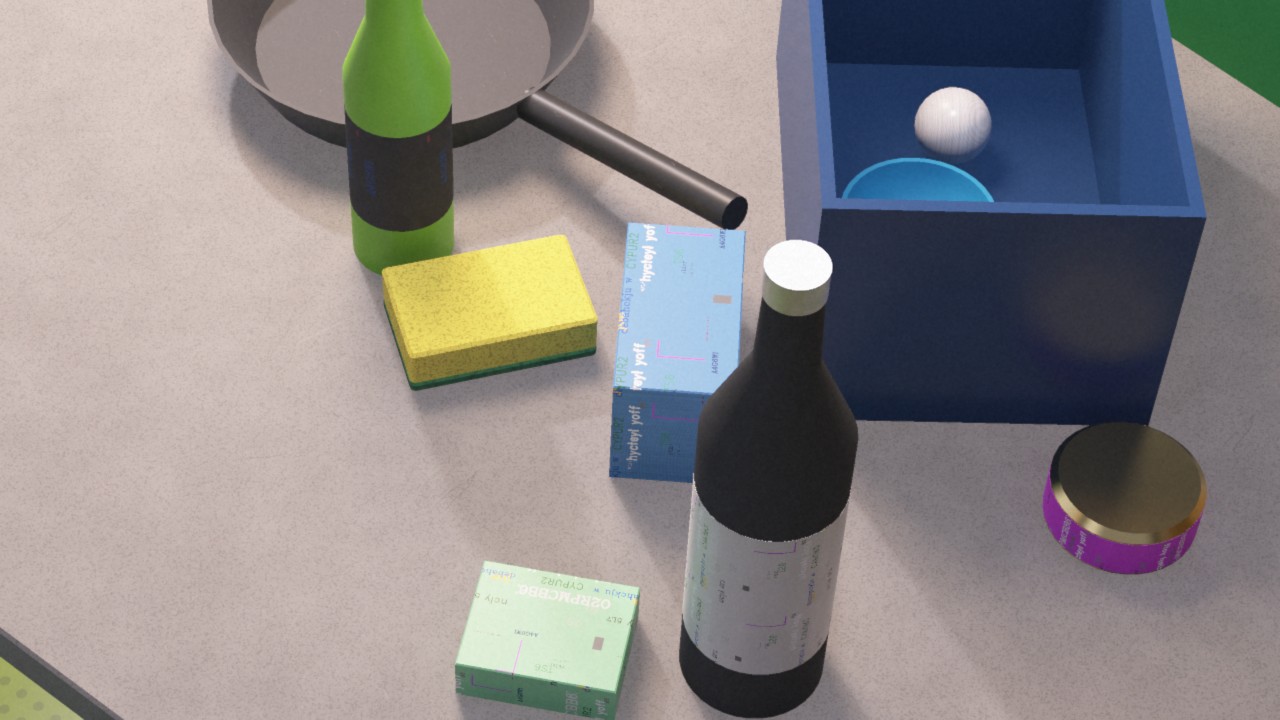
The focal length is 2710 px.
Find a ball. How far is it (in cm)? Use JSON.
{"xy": [953, 125], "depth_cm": 162.8}
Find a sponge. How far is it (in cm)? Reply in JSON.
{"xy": [489, 312], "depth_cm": 153.0}
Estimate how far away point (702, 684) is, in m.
1.390
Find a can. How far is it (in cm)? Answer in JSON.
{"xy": [1124, 497], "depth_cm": 145.4}
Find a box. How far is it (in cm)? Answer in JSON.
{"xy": [547, 641], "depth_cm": 138.7}
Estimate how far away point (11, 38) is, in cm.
170.9
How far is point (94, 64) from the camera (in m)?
1.697
